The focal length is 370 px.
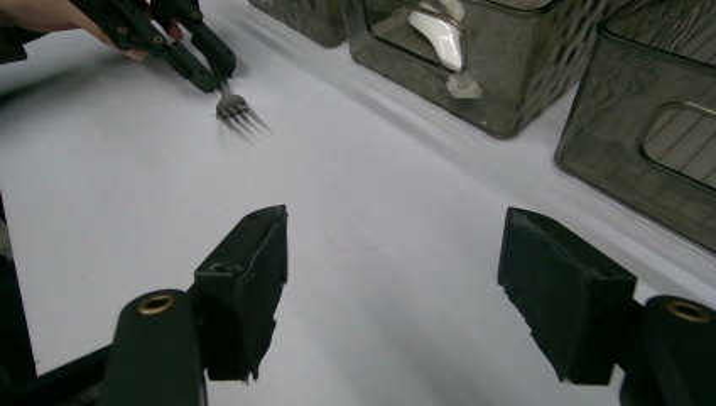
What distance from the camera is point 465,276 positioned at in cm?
17.1

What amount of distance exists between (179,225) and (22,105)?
0.875 feet

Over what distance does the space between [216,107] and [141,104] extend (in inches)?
3.29

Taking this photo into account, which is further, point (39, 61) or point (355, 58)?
point (39, 61)

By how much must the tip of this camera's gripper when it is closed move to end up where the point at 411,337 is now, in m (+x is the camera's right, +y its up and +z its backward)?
(0.015, -0.052, -0.047)

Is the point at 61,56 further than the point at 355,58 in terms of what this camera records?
Yes

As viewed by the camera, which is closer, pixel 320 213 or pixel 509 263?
pixel 509 263

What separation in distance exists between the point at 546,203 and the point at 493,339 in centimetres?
7.6

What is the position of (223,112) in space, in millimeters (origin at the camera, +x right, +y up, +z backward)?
(-101, 68, -277)

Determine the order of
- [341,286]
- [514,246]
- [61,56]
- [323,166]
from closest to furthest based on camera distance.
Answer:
[514,246]
[341,286]
[323,166]
[61,56]

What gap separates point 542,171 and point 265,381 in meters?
0.173

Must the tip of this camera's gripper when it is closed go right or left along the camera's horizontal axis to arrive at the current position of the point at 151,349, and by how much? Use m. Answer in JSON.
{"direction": "left", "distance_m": 0.040}

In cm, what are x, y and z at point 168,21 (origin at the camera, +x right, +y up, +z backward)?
(-15.9, 15.2, -30.6)

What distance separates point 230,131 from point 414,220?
6.11 inches

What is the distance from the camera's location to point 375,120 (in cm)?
24.5

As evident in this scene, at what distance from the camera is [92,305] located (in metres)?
0.201

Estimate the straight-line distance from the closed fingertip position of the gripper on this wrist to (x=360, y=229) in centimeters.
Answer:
8.5

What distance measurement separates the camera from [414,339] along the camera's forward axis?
0.521 ft

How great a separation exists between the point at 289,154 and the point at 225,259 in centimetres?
17.5

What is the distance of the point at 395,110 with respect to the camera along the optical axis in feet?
0.811

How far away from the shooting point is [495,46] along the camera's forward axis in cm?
17.8

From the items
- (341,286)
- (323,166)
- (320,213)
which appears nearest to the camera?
(341,286)

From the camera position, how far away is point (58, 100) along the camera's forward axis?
341 millimetres

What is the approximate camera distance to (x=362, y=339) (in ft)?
0.535

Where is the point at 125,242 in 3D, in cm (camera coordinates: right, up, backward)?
(-14.1, -2.4, -22.3)

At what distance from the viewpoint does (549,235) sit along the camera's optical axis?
0.267 ft

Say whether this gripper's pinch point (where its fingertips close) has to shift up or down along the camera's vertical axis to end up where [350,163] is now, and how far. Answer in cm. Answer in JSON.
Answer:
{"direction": "up", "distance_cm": 3.1}
